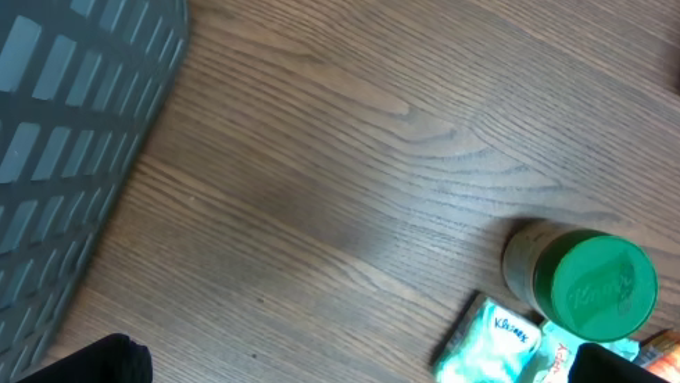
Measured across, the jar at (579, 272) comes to 6.0 cm.
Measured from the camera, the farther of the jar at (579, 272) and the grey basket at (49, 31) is the jar.
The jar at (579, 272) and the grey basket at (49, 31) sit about 28.4 cm from each other.
